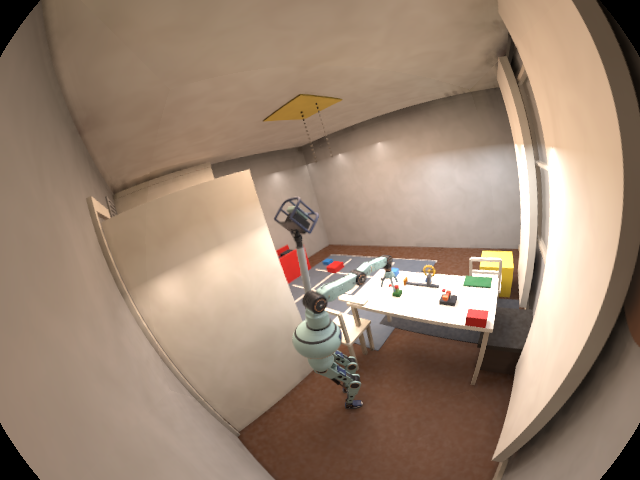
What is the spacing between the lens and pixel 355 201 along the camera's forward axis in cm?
487.6

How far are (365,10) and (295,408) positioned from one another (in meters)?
2.97

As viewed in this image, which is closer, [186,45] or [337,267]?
[186,45]

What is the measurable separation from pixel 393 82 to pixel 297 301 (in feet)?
11.23

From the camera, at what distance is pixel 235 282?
1.54m

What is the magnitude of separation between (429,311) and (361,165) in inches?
141.52

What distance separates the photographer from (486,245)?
10.544ft

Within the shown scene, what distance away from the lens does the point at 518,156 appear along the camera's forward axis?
4.876 ft

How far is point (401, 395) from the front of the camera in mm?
1499

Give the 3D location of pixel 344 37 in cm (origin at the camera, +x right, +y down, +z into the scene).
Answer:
(15.4, -127.0, 97.8)

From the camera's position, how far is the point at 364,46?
1.12 m

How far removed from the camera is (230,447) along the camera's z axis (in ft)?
2.94

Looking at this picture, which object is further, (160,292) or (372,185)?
(372,185)

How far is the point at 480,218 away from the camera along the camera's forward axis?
3.15 m

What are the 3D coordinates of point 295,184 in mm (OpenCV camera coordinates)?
(-585, -1325, 5174)

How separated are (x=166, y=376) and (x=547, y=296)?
2.14 meters

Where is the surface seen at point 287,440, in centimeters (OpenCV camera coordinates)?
(-27.3, 168.1, 131.3)

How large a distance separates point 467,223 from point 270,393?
153.84 inches

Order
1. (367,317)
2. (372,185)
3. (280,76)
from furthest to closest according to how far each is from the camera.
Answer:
1. (372,185)
2. (367,317)
3. (280,76)

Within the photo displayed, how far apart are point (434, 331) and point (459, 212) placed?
2.34m

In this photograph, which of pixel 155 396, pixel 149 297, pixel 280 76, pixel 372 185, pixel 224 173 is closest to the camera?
pixel 155 396

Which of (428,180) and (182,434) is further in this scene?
(428,180)

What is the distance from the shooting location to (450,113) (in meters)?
2.79
